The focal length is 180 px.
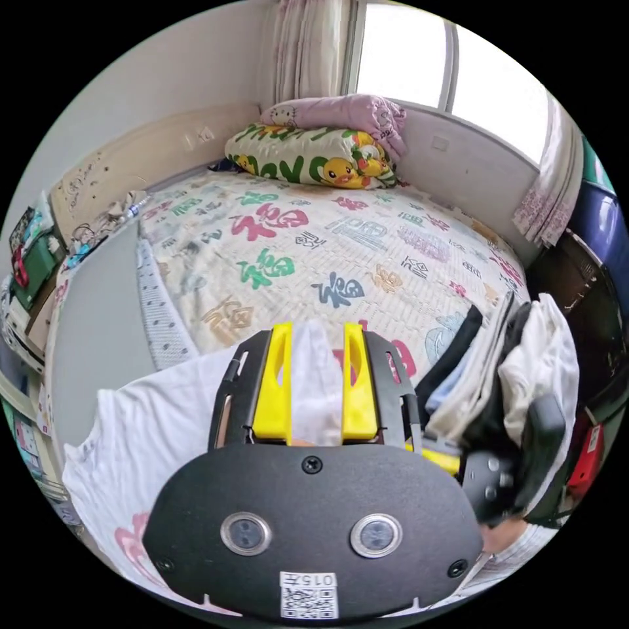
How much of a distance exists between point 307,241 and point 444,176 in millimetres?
1313

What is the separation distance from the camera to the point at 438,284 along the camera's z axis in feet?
1.420

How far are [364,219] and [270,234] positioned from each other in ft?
1.145

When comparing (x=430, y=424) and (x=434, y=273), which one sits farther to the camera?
(x=434, y=273)

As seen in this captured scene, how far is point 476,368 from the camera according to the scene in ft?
0.744

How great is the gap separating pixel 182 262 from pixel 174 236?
0.219m

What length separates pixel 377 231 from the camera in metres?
0.557

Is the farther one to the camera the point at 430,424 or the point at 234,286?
the point at 234,286

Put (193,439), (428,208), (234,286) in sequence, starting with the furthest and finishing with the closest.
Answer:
(428,208) > (234,286) > (193,439)

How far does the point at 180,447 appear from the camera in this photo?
182 millimetres

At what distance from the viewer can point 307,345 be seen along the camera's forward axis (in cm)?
30.6

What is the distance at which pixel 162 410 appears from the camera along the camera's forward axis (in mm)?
208

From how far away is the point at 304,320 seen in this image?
1.098 feet

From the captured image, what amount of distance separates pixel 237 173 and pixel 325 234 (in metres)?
1.103

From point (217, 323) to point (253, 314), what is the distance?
7.2 centimetres

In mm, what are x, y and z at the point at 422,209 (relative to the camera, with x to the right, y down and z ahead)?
(576, -602, 795)

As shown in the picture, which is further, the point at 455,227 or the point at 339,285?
the point at 455,227

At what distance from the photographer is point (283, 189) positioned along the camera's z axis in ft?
2.485

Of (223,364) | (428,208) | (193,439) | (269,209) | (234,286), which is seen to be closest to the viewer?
(193,439)

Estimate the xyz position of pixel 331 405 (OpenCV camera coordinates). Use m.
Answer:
(0.022, 0.125, 0.253)

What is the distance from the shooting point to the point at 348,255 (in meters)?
0.458

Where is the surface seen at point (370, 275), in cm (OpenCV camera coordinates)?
(13.0, -10.8, 42.1)

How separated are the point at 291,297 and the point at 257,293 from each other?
0.070 metres
